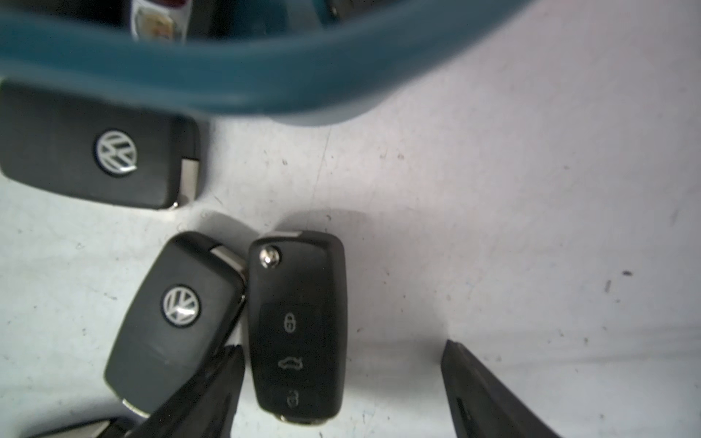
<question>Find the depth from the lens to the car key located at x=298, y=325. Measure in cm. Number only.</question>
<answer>7.9</answer>
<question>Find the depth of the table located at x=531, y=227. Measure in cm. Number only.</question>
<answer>9.3</answer>
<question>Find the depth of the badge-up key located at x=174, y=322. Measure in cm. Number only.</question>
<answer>8.3</answer>
